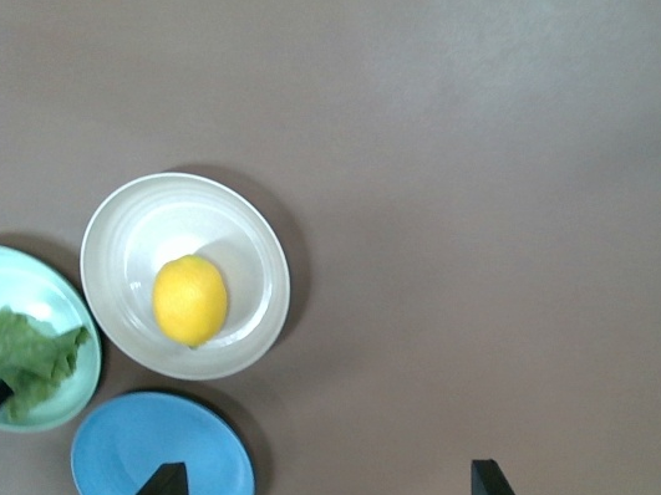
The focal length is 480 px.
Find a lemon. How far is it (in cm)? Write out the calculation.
Location: (191, 301)
Edge pixels: (190, 255), (190, 347)
Apparent size = 347 - 255 = 92 px
True size: about 8.1 cm
Distance from the camera = focal length * true size / apparent size = 480 * 8.1 / 92 = 42.3 cm
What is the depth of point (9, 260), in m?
0.46
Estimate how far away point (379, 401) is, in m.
0.48
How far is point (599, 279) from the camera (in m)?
0.43
